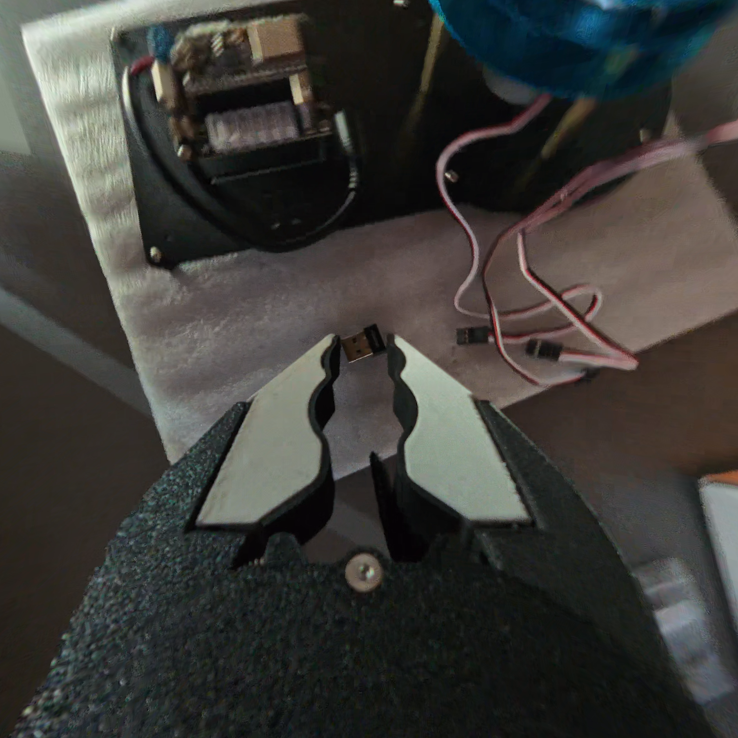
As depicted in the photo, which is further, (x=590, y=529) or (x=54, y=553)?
(x=54, y=553)

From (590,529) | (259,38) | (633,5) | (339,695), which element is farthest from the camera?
(259,38)

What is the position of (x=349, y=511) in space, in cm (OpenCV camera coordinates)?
(-0.9, 6.7, 14.8)

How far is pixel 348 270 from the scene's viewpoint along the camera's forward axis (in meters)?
0.159

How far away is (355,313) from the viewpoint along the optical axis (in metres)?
0.157

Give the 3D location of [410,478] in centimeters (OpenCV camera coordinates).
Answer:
(0.9, 2.5, 7.1)

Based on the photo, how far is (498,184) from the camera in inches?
6.24

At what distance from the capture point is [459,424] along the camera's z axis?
8.6 cm

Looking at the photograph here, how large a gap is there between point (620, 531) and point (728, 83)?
259mm

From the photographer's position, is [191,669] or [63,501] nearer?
[191,669]

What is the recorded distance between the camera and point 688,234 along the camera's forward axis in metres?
0.167

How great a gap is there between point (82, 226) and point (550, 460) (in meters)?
0.263

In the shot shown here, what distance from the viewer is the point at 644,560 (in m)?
0.148

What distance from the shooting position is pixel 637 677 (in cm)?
4.3

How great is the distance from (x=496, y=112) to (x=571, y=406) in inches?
6.09

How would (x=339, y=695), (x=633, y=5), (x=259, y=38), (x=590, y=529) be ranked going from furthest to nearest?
(x=259, y=38)
(x=633, y=5)
(x=590, y=529)
(x=339, y=695)

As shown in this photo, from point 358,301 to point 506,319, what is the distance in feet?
0.244

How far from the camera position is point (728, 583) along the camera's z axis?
0.145 metres

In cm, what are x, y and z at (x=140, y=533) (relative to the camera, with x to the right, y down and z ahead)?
(-4.4, 3.2, 6.1)

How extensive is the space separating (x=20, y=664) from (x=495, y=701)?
0.703 ft

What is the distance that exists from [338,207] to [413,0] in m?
0.125

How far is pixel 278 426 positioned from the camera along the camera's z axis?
0.085 m

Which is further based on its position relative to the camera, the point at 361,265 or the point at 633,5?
the point at 361,265
